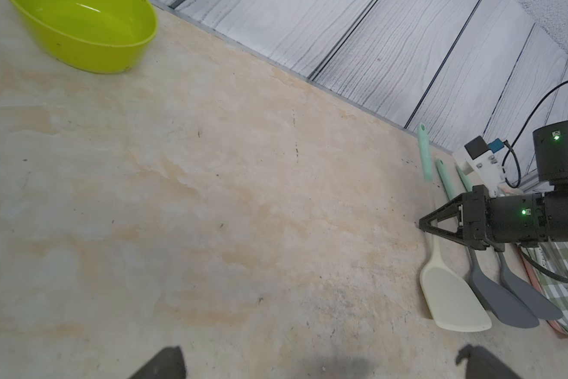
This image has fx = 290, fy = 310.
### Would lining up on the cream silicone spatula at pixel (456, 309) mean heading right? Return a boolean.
True

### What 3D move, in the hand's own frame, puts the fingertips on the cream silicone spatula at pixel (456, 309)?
Right 7.1 inches, down 8.2 inches, forward 8.1 inches

